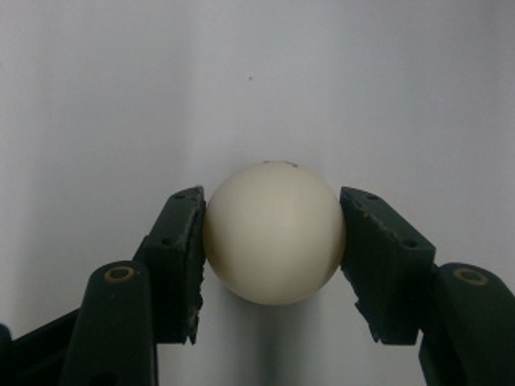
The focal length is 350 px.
The width across the white ping-pong ball works out to 3.3 cm.
